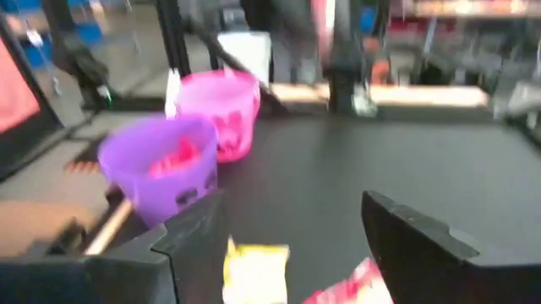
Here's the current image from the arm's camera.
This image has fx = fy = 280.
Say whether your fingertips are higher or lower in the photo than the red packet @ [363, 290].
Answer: higher
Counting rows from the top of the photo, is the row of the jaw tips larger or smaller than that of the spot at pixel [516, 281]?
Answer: smaller
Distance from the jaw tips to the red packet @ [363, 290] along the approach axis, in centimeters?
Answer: 12.7 centimeters
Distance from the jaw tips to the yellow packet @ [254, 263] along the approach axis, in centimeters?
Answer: 15.4 centimeters
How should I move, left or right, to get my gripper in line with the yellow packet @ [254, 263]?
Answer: left
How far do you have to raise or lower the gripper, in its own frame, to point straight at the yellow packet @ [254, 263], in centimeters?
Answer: down: 17.3 centimeters
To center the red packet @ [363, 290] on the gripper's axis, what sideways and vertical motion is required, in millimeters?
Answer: right: 86 millimeters, down: 185 millimeters
